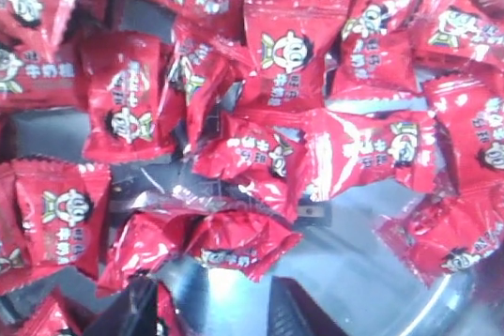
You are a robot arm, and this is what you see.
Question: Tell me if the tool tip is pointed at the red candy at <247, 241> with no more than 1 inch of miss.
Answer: yes

